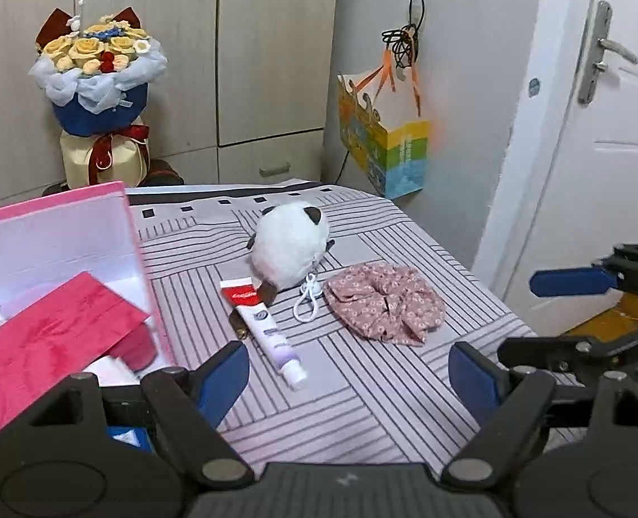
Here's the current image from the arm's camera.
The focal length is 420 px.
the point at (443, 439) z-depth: 29.6 centimetres
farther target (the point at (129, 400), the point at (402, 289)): The point at (402, 289)
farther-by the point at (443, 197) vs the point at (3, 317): 57.0 centimetres
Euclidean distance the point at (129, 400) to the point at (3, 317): 34.1 centimetres
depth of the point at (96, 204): 34.1 centimetres
